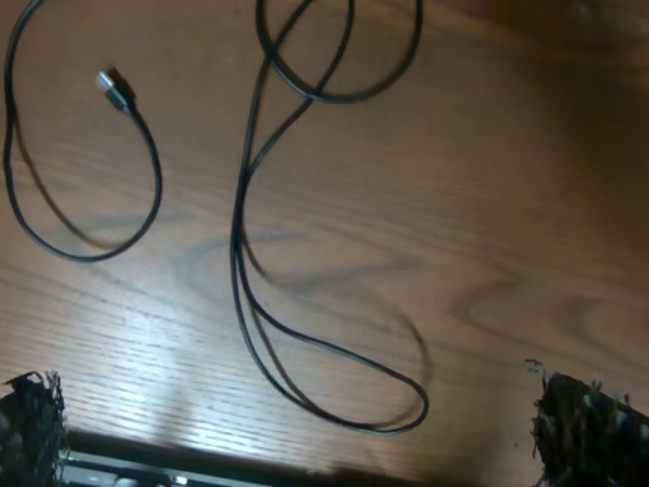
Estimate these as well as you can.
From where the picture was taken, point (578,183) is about 41.8 centimeters away.
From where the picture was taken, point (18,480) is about 7.9 centimeters away.
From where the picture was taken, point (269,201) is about 38.9 centimeters away.
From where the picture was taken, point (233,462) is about 41.0 centimeters away.
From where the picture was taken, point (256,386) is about 40.5 centimeters away.
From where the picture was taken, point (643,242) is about 43.0 centimeters away.
